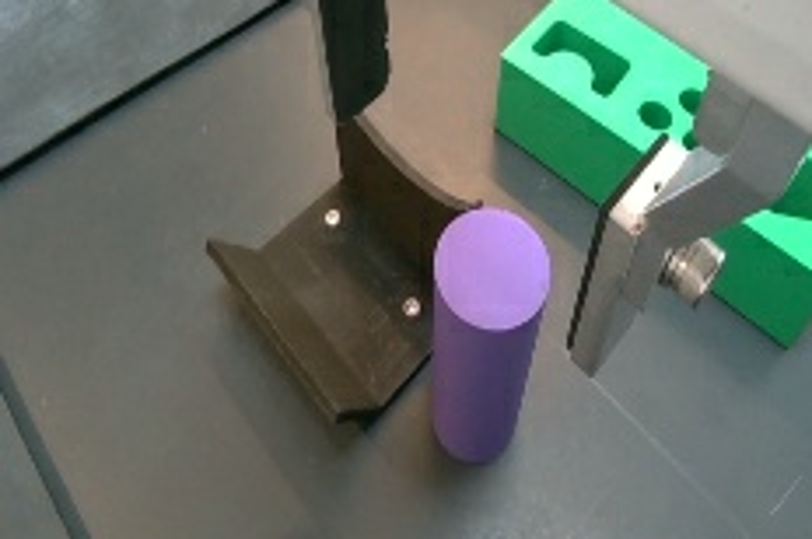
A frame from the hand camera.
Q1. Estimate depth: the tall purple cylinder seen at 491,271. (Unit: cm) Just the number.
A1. 23.1

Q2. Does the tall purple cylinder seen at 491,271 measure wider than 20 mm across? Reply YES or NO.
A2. YES

